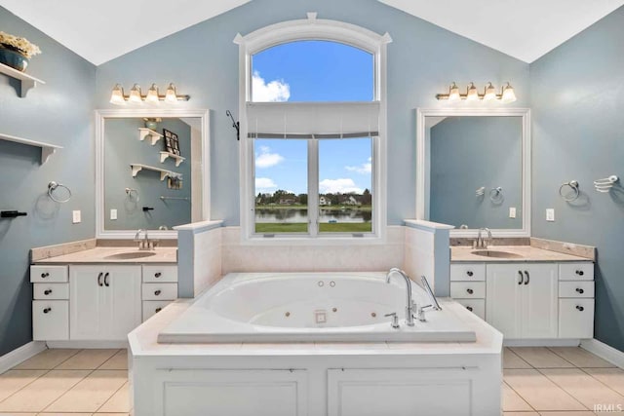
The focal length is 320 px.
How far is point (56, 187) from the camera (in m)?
2.598
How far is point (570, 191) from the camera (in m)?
2.654
